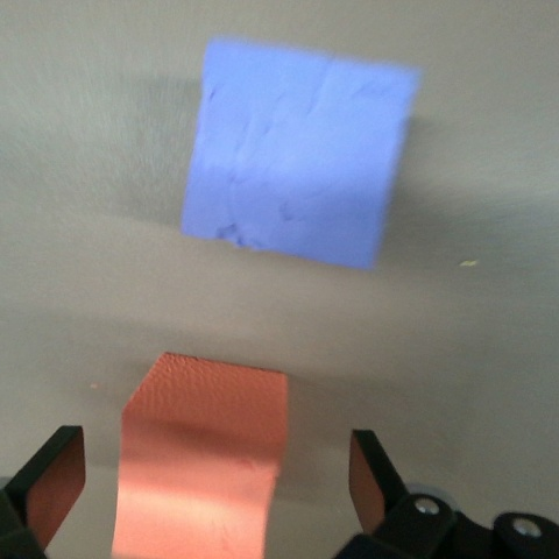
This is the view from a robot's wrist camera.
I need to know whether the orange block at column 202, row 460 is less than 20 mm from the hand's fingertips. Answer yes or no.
yes
